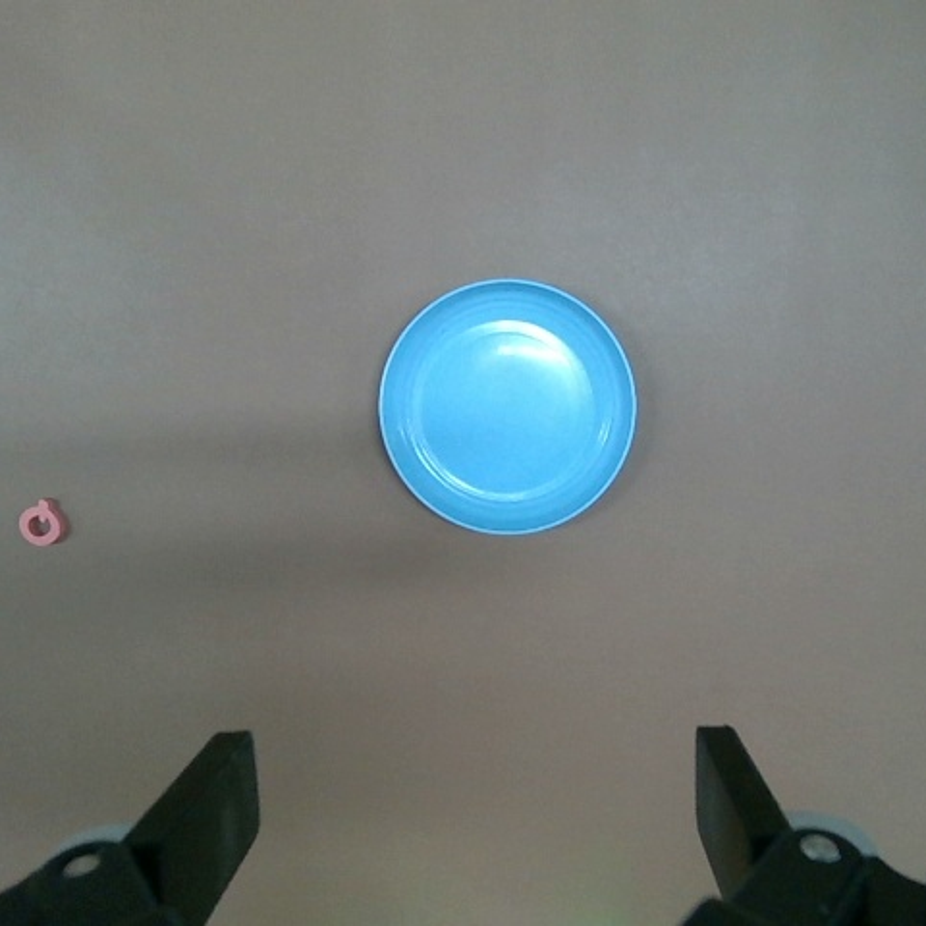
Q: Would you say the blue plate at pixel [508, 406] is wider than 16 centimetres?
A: Yes.
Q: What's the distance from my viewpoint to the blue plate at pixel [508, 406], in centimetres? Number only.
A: 59.4
